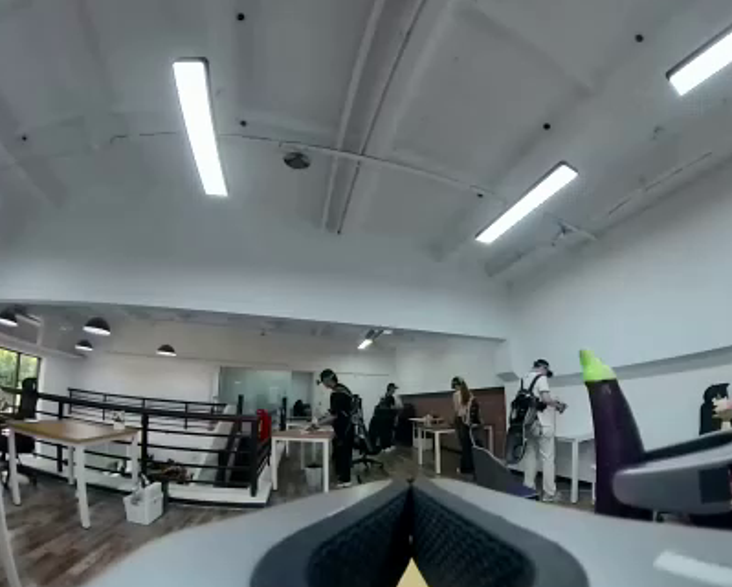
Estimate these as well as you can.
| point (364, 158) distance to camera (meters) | 2.303 |
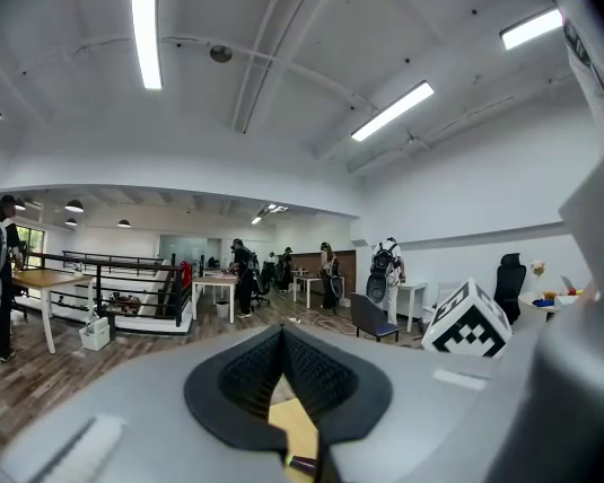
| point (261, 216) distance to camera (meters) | 5.428 |
